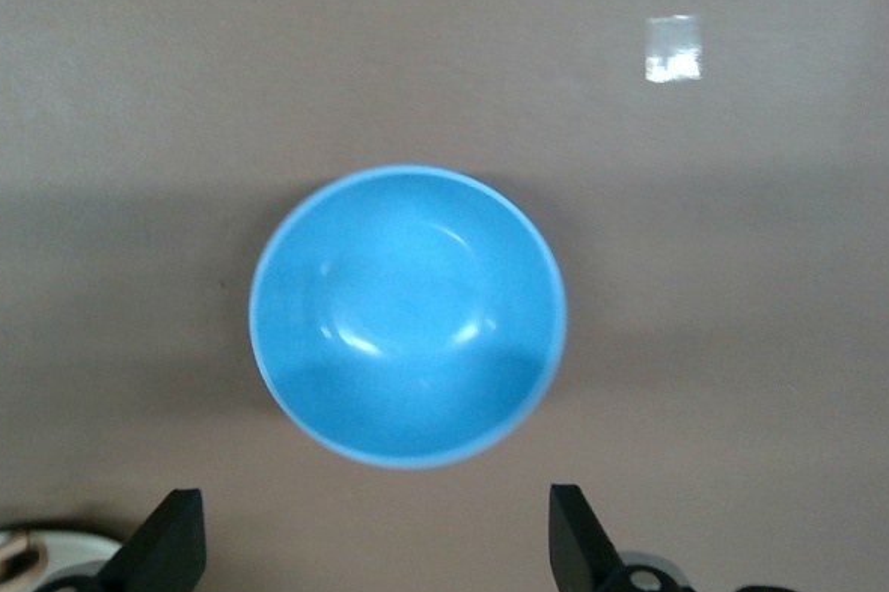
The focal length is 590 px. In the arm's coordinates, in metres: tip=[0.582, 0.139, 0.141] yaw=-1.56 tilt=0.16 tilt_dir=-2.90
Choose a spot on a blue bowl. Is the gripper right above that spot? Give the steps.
Blue bowl: pixel (409, 300)
Where the gripper would land: (385, 336)
Offset right in the picture ≈ 0.012 m
Offset up in the picture ≈ 0.018 m
Picture right, in the arm's axes = (cos(yaw), sin(yaw)) = (cos(-1.56), sin(-1.56)) = (0.011, -1.000)
Picture up, in the arm's axes = (-sin(yaw), cos(yaw)) = (1.000, 0.011)
Move = offset right × picture right + offset up × picture up = 0.012 × (0.011, -1.000) + 0.018 × (1.000, 0.011) = (0.018, -0.012) m
Goal = tip + move = (0.582, 0.139) + (0.018, -0.012) = (0.600, 0.127) m
Distance to move = √(0.018² + (-0.012)²) = 0.022 m
Lined up (within 0.02 m)? 0.022 ≥ 0.02, so no
